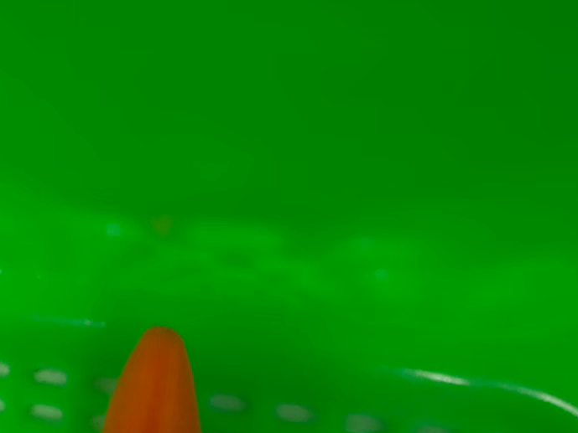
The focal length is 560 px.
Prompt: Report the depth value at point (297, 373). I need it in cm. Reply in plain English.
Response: The z-distance from the camera to point (297, 373) is 10.7cm.

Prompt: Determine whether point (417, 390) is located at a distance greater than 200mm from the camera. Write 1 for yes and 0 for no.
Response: 0

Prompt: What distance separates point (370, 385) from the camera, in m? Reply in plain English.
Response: From the lens, point (370, 385) is about 0.108m away.

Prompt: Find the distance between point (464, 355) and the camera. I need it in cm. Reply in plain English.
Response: The camera sees point (464, 355) at a depth of 10.9cm.

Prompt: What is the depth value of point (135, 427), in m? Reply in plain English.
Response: The distance from the camera to point (135, 427) is 0.079m.

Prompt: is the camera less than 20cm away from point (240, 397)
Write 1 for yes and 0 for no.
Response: 1

